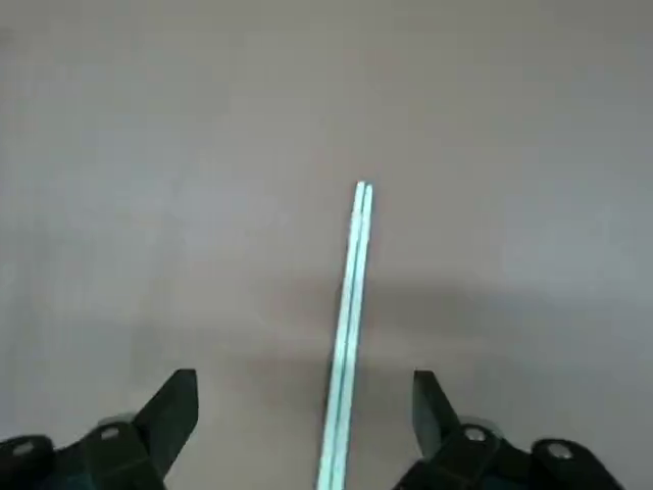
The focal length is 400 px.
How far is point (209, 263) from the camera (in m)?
0.254
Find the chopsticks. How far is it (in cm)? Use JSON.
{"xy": [347, 328], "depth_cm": 25.5}
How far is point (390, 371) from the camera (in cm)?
25.7
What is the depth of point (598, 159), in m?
0.264
